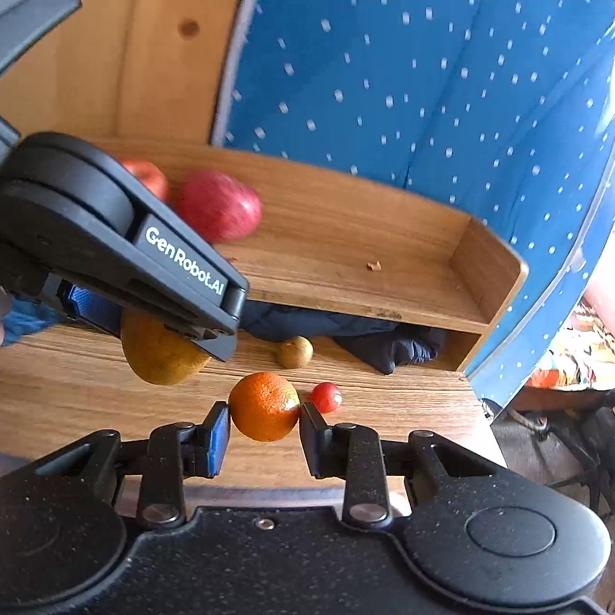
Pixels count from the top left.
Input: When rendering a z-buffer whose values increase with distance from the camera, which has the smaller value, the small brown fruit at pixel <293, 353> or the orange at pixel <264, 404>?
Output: The orange.
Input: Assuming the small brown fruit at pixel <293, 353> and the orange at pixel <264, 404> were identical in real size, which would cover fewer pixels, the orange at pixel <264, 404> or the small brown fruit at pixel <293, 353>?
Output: The small brown fruit.
